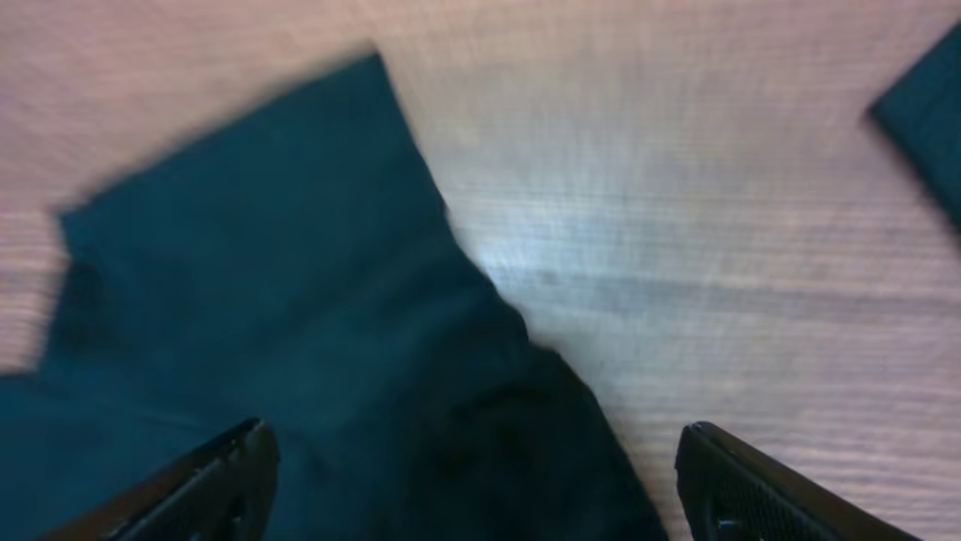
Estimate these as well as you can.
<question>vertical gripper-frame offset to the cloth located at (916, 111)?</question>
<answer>up: 2.0 inches</answer>
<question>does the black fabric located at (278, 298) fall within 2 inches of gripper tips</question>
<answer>no</answer>
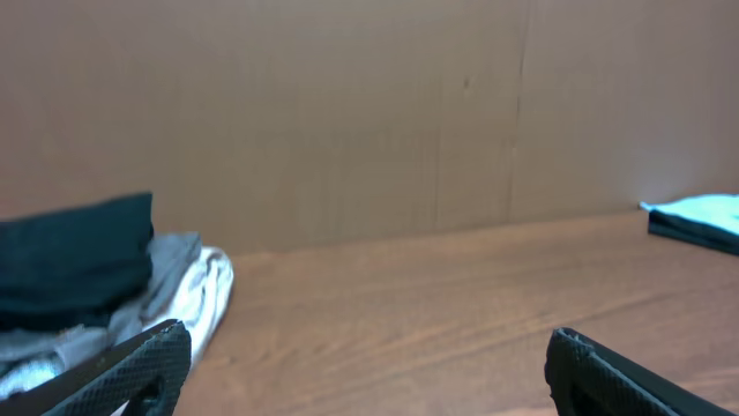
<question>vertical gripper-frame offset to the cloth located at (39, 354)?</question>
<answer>down: 6.1 inches</answer>
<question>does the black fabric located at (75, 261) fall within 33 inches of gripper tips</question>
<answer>yes</answer>
